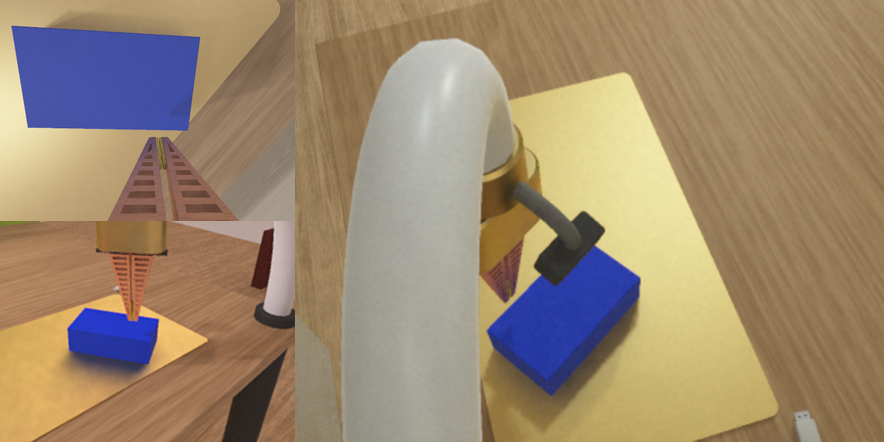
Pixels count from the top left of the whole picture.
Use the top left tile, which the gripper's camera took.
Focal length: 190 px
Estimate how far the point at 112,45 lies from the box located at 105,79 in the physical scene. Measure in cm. 2.7
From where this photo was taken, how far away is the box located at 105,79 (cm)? 15.4
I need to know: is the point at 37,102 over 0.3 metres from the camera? no
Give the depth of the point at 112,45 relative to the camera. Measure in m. 0.146
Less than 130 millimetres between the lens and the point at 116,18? no
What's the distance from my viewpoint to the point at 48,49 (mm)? 144
